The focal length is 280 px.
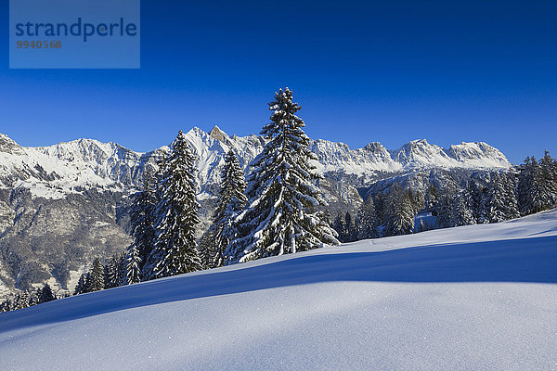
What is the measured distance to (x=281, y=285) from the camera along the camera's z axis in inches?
160

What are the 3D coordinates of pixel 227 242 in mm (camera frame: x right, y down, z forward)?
(-4049, 4570, 22781)

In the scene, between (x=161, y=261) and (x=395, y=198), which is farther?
(x=395, y=198)

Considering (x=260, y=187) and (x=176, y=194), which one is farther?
(x=176, y=194)

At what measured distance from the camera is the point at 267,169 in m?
15.7

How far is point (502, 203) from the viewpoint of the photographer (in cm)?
4241

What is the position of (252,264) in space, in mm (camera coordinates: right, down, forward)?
(-717, 2152, 7719)

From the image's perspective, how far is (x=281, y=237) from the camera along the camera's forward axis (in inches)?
583

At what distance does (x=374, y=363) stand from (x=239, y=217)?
534 inches

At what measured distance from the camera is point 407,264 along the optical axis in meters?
4.50

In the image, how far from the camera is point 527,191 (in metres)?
44.5

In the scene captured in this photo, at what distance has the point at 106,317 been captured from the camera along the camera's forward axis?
3721 millimetres

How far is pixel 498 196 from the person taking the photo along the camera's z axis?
139ft

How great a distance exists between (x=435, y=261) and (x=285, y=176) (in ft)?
35.0

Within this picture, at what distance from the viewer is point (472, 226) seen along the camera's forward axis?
442 inches

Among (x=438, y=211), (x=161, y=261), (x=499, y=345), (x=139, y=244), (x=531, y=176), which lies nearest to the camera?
(x=499, y=345)

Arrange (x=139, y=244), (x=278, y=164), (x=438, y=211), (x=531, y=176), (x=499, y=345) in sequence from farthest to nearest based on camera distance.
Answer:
(x=438, y=211) > (x=531, y=176) > (x=139, y=244) > (x=278, y=164) > (x=499, y=345)

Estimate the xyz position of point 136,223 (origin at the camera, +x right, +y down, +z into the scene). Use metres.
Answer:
(-11.74, 3.12, 23.59)

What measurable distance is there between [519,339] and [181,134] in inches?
847

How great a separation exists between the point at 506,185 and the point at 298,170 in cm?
4596

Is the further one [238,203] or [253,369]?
[238,203]

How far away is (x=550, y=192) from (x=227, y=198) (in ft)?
159

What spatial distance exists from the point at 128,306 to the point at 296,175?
11682mm
